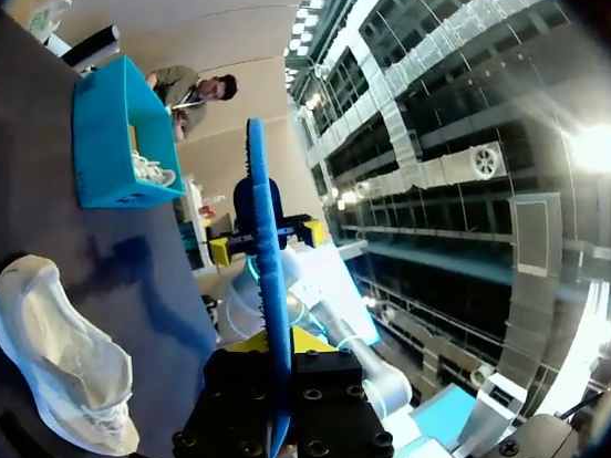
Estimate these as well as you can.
Question: distance from camera to pixel (404, 302)? [metres] Roughly is fine.
Answer: 6.1

Question: distance from camera to pixel (390, 104)? [metres] Roughly is fine.
Answer: 4.3

Question: distance from camera to pixel (132, 316)? [metres] Roughly is fine.
Answer: 0.4

Question: distance from camera to pixel (121, 131)? [metres] Roughly is fine.
Answer: 0.3

Question: distance from camera to pixel (427, 274)? [metres] Roughly is fine.
Answer: 5.3

Question: distance from camera to pixel (344, 120)? [metres] Roughly is fine.
Answer: 5.8

Question: Out of the insole at (267, 278) and pixel (353, 175), which is closer in?
Answer: insole at (267, 278)

